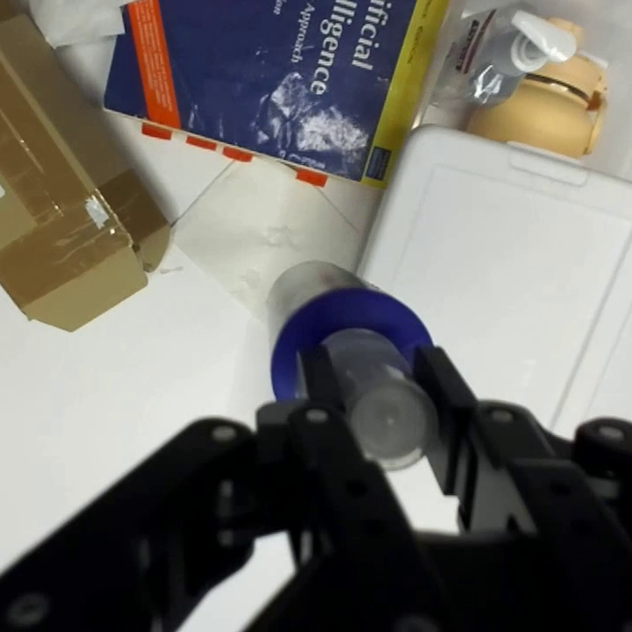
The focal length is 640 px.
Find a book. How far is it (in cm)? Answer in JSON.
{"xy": [284, 77], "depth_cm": 50.5}
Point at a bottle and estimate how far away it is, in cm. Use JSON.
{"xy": [511, 42], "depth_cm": 44.8}
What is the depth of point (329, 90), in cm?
50.9
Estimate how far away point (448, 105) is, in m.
0.507
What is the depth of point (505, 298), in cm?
48.5
